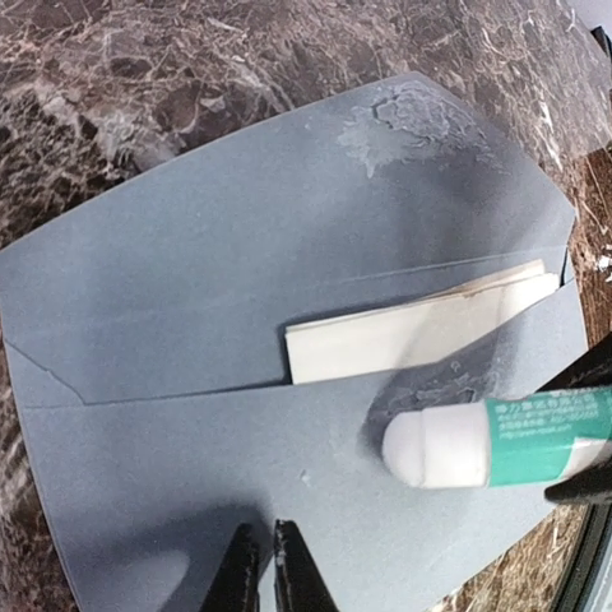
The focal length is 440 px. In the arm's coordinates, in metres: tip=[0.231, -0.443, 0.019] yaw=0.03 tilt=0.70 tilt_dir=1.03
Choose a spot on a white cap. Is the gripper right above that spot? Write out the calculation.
White cap: pixel (436, 446)
Where the gripper would land: (261, 535)
Gap right in the image ≈ 0.037 m
Gap up in the image ≈ 0.021 m
Image right, in the arm's axes = (cos(yaw), sin(yaw)) = (cos(0.03), sin(0.03)) = (1.000, 0.030)
Image up, in the arm's axes = (-sin(yaw), cos(yaw)) = (-0.030, 1.000)
Move = gap right × image right + gap up × image up = 0.037 × (1.000, 0.030) + 0.021 × (-0.030, 1.000) = (0.036, 0.022) m
New position = tip + move = (0.231, -0.443) + (0.036, 0.022) = (0.267, -0.421) m
Distance to move = √(0.036² + 0.022²) = 0.042 m
Lined up (within 0.02 m)? 0.042 ≥ 0.02, so no
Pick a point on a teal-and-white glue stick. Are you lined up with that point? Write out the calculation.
Teal-and-white glue stick: pixel (543, 436)
Where the gripper would land: (261, 535)
Gap right in the image ≈ 0.054 m
Gap up in the image ≈ 0.021 m
Image right, in the arm's axes = (cos(yaw), sin(yaw)) = (cos(0.03), sin(0.03)) = (1.000, 0.030)
Image up, in the arm's axes = (-sin(yaw), cos(yaw)) = (-0.030, 1.000)
Move = gap right × image right + gap up × image up = 0.054 × (1.000, 0.030) + 0.021 × (-0.030, 1.000) = (0.053, 0.023) m
New position = tip + move = (0.231, -0.443) + (0.053, 0.023) = (0.284, -0.420) m
Distance to move = √(0.053² + 0.023²) = 0.058 m
Lined up (within 0.02 m)? 0.058 ≥ 0.02, so no
